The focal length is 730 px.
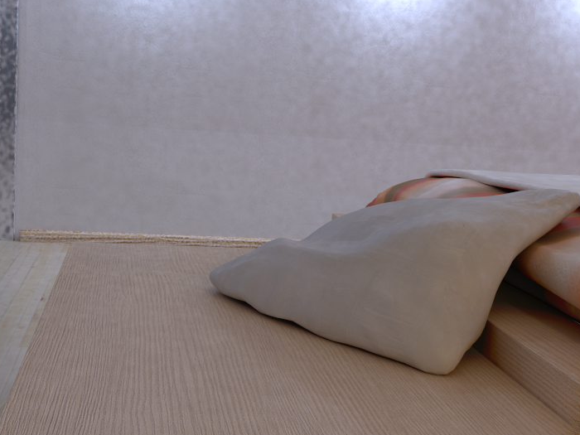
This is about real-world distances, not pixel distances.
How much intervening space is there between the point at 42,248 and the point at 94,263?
1476mm

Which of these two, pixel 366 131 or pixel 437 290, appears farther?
pixel 366 131

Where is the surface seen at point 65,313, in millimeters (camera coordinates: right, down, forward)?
(-344, 147, 1107)

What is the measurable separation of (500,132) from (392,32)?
25.3 inches

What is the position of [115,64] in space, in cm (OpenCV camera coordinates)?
(-68, -60, 282)

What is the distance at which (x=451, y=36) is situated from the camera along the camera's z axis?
3073 millimetres

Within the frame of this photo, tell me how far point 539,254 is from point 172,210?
2.04 m

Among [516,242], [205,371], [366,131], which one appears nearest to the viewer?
[205,371]

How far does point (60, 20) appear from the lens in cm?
275

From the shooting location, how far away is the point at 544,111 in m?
3.22

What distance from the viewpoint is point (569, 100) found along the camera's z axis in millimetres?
3231

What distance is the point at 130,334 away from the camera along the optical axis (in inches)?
41.1

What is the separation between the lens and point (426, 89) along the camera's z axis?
3093 millimetres

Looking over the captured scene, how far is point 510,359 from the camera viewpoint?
3.33ft

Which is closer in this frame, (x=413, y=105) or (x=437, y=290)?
(x=437, y=290)

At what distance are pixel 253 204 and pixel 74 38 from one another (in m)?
0.96

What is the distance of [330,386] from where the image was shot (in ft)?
3.03

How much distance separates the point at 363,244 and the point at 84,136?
197cm

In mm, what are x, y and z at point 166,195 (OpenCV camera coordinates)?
(-502, -91, 2952)

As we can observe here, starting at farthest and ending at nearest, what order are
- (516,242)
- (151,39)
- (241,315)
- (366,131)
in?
1. (366,131)
2. (151,39)
3. (241,315)
4. (516,242)

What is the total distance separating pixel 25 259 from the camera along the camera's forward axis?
8.49 feet

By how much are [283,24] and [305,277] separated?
6.50 ft
